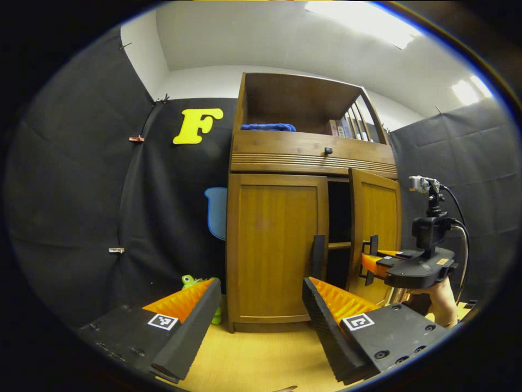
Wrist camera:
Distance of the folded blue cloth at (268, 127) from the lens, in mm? 568 mm.
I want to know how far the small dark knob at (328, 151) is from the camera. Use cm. 48.2 cm.
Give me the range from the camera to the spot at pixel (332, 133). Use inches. 31.7 in.
